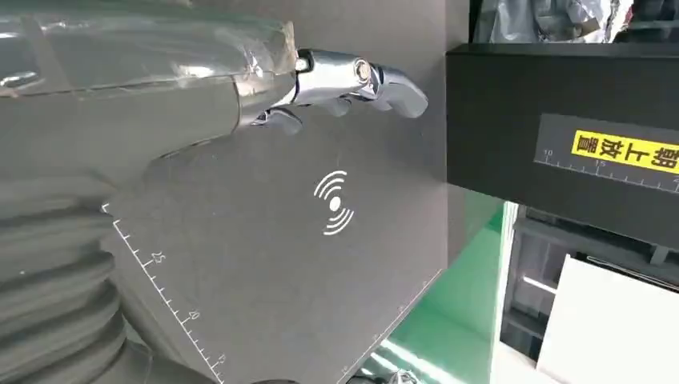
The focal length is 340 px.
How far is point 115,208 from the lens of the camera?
165 mm

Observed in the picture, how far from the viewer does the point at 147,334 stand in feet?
0.640

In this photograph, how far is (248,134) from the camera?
0.206 m
